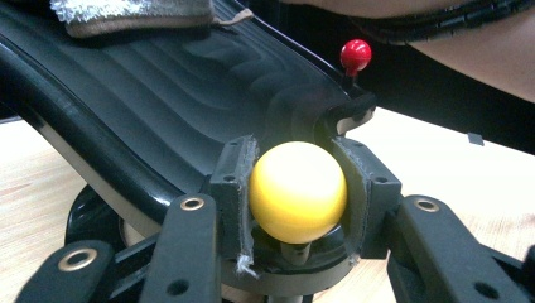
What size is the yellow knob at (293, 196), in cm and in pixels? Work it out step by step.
Physical size ≈ 3.3 cm
Edges: (264, 232), (328, 154)
Size in pixels = sqrt((328 - 264)^2 + (232 - 154)^2) = 101 px
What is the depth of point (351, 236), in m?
0.084
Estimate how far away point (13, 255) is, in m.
0.216
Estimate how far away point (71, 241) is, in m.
0.213
